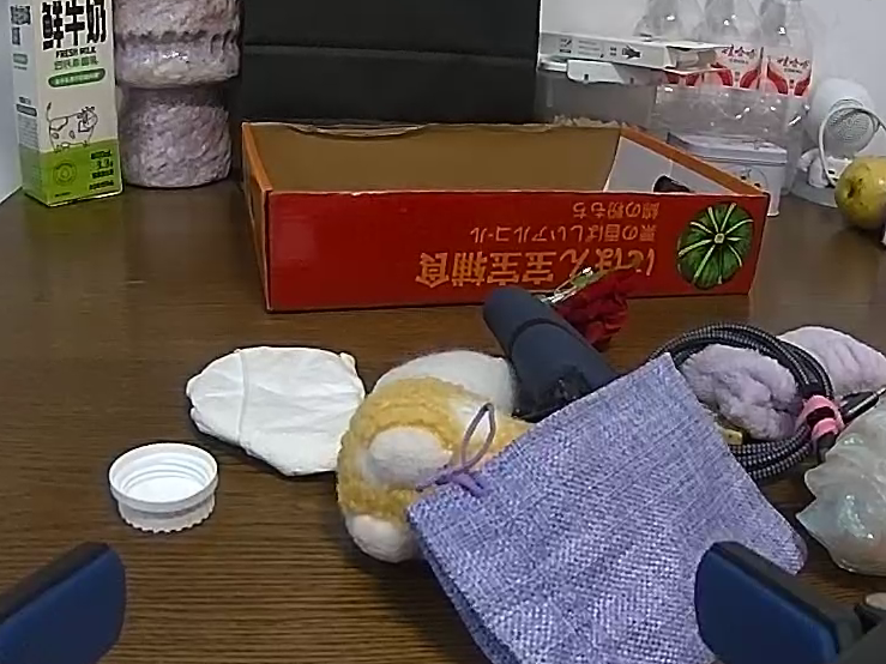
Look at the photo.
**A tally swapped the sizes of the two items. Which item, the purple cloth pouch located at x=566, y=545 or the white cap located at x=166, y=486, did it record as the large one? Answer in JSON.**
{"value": "the white cap"}

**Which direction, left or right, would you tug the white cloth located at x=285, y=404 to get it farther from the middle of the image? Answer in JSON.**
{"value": "left"}

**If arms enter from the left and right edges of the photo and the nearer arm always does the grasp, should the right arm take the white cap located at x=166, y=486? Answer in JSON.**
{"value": "no"}

